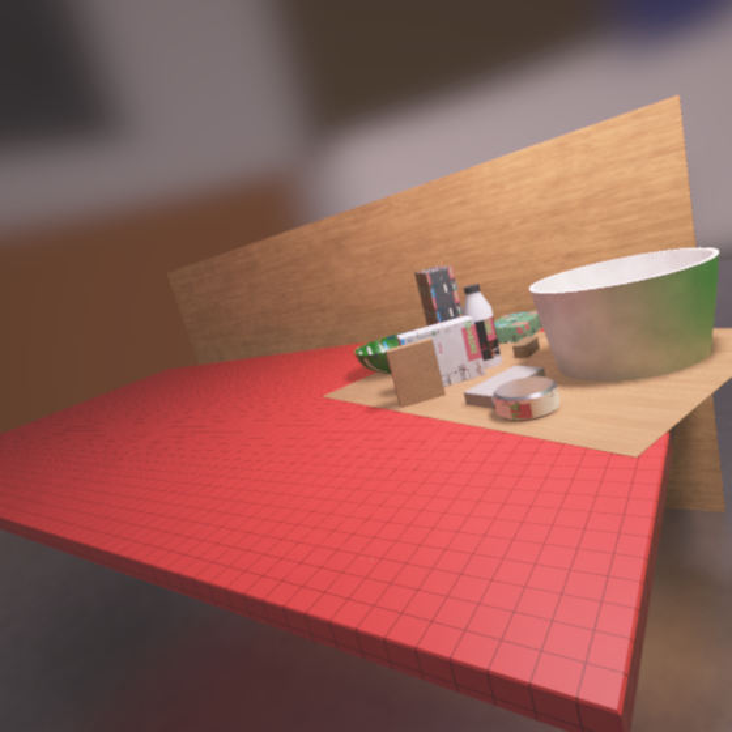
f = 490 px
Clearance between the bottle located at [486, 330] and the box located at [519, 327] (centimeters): 11.0
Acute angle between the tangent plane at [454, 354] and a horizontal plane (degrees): 90
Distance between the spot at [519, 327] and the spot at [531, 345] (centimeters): 11.2
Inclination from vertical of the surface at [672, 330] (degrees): 9
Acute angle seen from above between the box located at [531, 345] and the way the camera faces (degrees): 44
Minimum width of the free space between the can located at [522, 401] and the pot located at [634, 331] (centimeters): 7.3
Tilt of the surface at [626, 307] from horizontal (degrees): 82
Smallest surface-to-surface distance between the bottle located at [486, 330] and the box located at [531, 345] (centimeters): 2.3
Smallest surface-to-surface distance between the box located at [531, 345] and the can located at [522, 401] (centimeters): 21.5
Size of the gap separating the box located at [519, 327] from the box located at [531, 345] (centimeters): 6.3
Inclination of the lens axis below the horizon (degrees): 13
